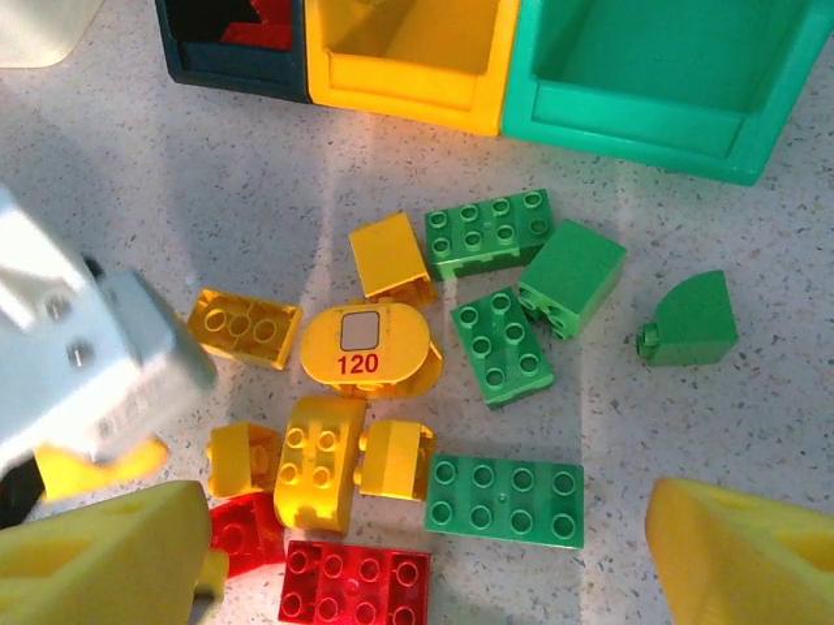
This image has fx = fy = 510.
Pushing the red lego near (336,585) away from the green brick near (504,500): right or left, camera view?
left

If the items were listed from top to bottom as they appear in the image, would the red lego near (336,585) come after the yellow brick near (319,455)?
yes

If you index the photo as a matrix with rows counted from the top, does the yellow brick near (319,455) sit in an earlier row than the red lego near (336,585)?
yes

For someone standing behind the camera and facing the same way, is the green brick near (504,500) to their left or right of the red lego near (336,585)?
right

